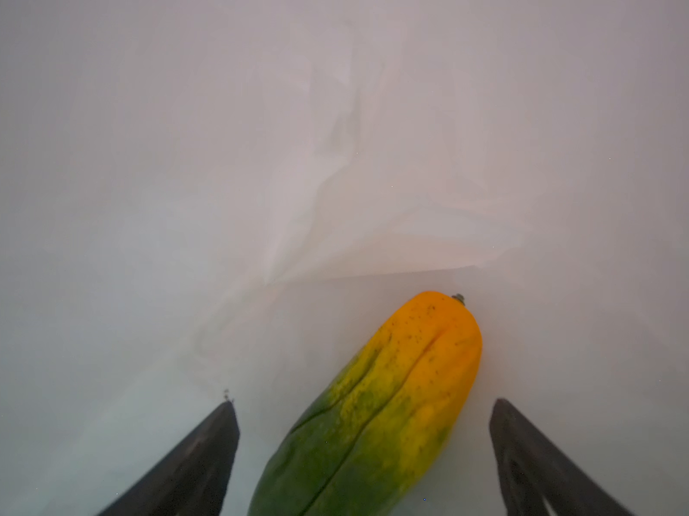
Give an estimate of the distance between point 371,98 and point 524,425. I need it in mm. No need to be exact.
about 223 mm
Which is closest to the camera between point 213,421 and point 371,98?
point 213,421
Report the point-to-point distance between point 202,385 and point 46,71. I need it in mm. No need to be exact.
about 335 mm
